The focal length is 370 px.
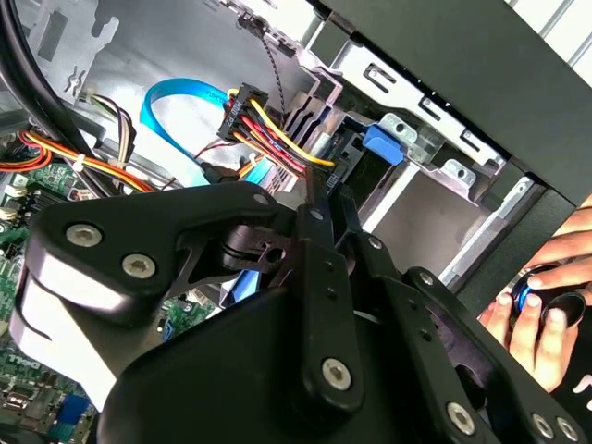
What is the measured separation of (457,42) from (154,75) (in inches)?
8.72

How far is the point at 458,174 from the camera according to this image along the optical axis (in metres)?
0.16

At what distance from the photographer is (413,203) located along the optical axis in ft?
0.82

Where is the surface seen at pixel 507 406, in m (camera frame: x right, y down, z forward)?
(0.047, 0.042, 0.081)

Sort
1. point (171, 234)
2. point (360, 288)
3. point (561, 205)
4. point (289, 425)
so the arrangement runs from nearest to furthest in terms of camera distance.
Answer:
point (289, 425), point (171, 234), point (360, 288), point (561, 205)

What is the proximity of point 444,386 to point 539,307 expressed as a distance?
35.6 centimetres

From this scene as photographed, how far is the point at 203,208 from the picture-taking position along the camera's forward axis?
97mm

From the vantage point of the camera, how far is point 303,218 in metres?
0.12

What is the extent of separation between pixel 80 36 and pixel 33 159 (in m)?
0.09

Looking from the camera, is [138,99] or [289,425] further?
[138,99]

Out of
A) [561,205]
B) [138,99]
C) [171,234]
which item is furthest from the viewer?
[138,99]

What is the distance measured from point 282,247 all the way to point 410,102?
7.0 cm

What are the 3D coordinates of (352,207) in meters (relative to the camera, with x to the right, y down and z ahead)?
(0.023, -0.005, 0.149)

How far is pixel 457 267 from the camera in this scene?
16.6 cm

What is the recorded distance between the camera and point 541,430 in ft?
0.24

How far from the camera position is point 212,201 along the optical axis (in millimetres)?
102

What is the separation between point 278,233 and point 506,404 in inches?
2.99

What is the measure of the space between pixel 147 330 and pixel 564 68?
0.520 feet

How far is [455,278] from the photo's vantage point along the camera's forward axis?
0.547 ft

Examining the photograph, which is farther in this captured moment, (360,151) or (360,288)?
(360,151)

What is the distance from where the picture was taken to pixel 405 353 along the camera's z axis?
7.8cm

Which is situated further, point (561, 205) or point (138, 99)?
point (138, 99)

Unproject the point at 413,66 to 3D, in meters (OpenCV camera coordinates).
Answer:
(0.040, -0.052, 0.123)
